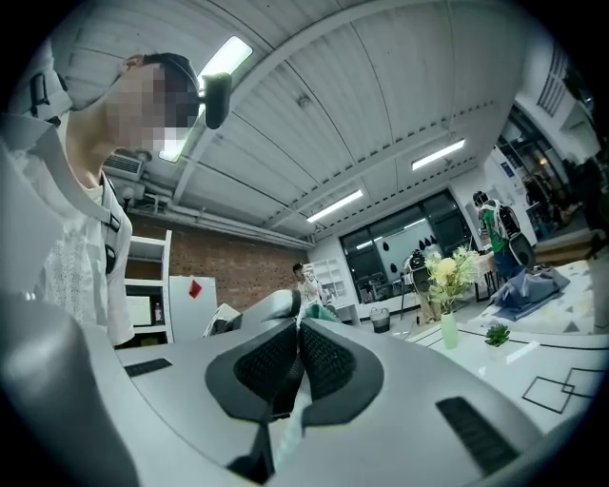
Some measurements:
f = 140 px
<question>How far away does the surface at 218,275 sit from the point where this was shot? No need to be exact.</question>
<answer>2.2m, roughly.</answer>
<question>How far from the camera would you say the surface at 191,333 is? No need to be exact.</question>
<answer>Somewhere near 1.1m.</answer>
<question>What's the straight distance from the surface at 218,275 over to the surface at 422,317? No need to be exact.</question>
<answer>Around 3.8m.</answer>
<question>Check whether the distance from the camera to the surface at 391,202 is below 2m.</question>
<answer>nope</answer>
